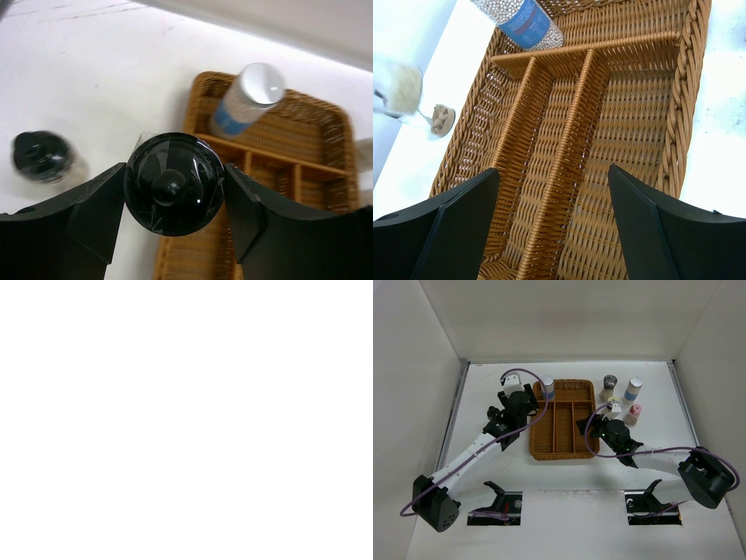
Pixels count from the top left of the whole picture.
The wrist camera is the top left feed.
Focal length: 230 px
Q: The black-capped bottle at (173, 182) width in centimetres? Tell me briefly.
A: About 5.5cm, judging by the image.
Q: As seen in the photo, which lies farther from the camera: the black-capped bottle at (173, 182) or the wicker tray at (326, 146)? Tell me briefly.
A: The wicker tray is the more distant one.
